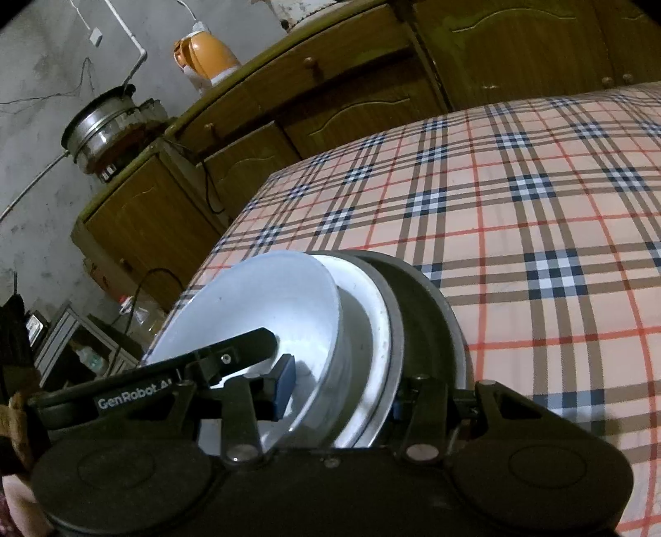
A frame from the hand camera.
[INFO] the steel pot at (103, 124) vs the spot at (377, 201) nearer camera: the spot at (377, 201)
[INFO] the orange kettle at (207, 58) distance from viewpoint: 653 millimetres
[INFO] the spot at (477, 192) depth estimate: 242 millimetres
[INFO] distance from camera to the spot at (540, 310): 148 millimetres
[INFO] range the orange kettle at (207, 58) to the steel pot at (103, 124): 416 millimetres
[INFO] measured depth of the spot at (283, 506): 43 millimetres
